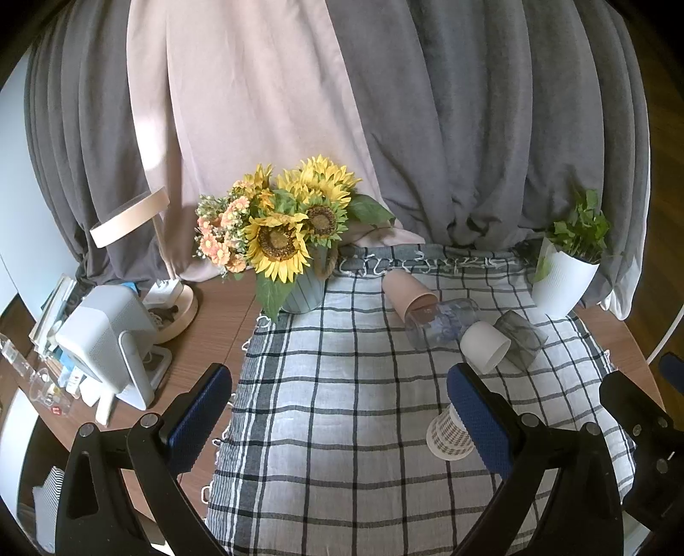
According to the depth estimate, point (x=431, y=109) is 35.2 centimeters from the camera.
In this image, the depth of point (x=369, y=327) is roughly 46.7 centimeters.
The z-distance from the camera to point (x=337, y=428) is 32.6 centimeters.
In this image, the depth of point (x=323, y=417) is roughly 33.9 centimeters.
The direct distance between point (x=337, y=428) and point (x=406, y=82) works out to 55.0 centimeters.
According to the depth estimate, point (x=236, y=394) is 37.6 centimeters from the camera.
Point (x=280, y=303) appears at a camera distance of 35.6 centimeters.
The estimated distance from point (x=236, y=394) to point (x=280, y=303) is 17.0 centimeters.
